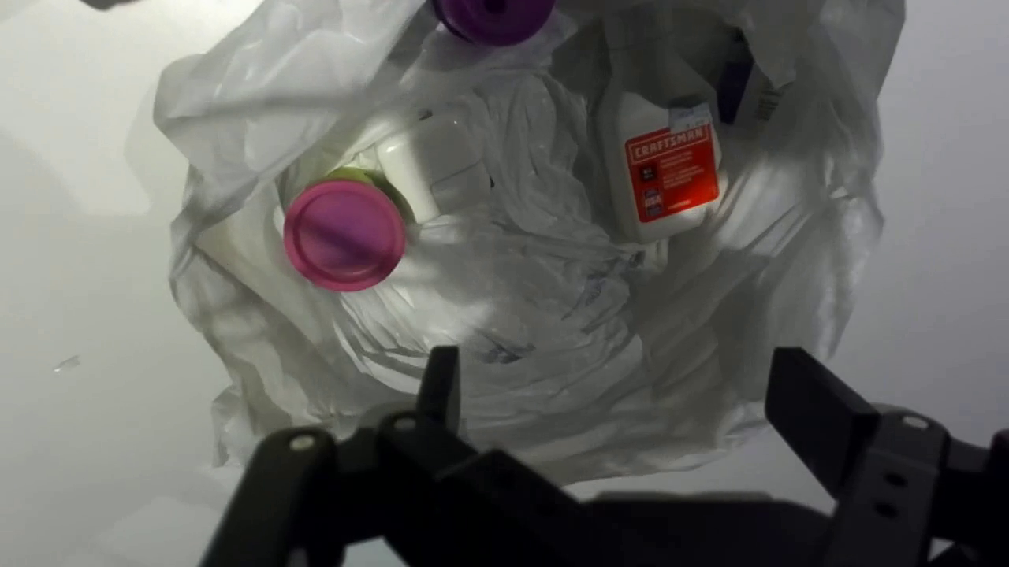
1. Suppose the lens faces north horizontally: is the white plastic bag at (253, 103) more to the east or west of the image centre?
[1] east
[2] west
[2]
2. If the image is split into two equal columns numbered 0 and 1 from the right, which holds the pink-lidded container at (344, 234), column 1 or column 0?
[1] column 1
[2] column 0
[1]
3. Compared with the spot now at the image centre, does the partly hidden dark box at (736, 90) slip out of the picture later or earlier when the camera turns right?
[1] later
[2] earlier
[1]
